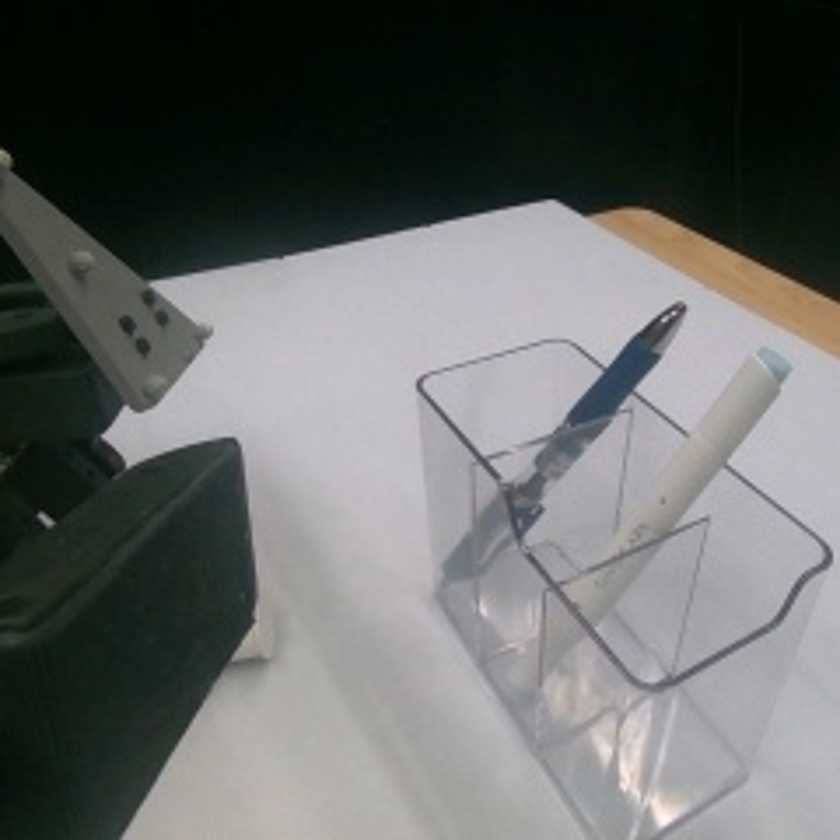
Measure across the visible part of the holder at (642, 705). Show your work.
True span: about 15.1 cm
Edges: (491, 358), (750, 757)
Apparent span = sqrt((750 - 491)^2 + (757 - 358)^2) = 476 px
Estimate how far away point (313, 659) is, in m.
0.279
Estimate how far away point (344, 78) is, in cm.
96.6
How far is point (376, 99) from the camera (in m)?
1.006
